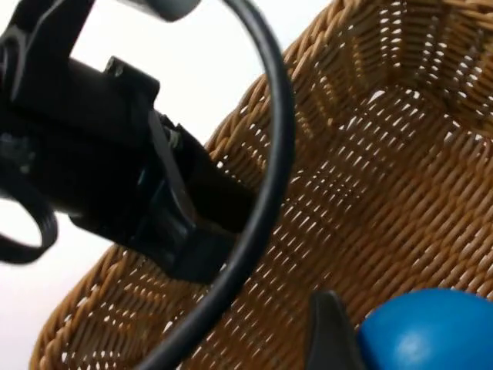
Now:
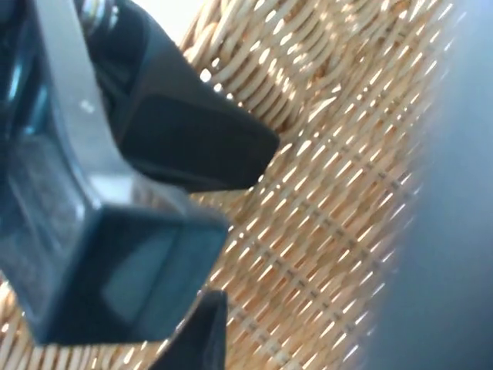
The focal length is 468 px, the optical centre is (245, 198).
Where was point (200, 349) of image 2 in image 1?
on the gripper
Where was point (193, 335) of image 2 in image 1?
on the gripper
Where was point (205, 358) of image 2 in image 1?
on the gripper
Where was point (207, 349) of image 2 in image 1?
on the gripper
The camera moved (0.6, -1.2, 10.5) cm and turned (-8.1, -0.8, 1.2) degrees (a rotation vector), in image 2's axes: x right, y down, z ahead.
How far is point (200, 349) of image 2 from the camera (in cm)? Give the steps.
Same point in image 1: it moves with the camera, so can't triangulate
Estimated depth ≈ 8.7 cm
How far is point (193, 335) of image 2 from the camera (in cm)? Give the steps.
Same point in image 1: it moves with the camera, so can't triangulate
Estimated depth ≈ 9.3 cm
